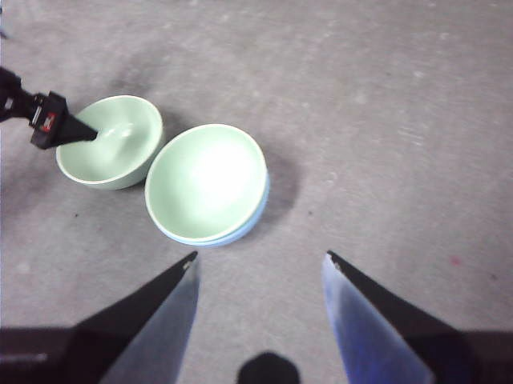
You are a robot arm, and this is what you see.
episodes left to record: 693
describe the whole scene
Two pale green bowl shapes sit next to each other on a speckled grey-brown surface, and the right one has blue showing at its lower edge. A dark gripper with a red patch reaches to the left bowl from the left side. Blurry blue and black gripper parts fill the bottom of the frame, and the right side of the surface is mostly empty.
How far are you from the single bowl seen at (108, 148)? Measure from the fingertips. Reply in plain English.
The distance from the fingertips to the single bowl seen at (108, 148) is 43.5 cm.
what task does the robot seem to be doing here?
It looks like bowls are being handled, possibly stacked, with a gripper at the bowl on the left.
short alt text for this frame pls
Wrist-camera view of pale green bowls on a speckled grey-brown surface, with a dark gripper reaching in from the left.
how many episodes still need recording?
693 episodes
